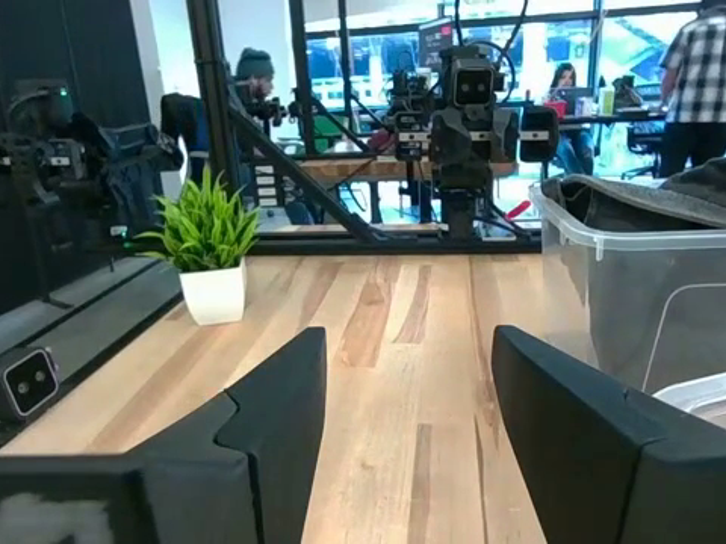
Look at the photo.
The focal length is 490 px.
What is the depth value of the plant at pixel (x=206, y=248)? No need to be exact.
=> Roughly 0.54 m
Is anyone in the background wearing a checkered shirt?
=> Yes, a person standing on the right is wearing a checkered shirt.
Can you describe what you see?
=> My dark gripper fingers are over a wooden tabletop with a potted plant and a plastic bin on it, and behind it are a black frame, robotic equipment and people in a bright workspace.
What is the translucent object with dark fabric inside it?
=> A plastic storage bin
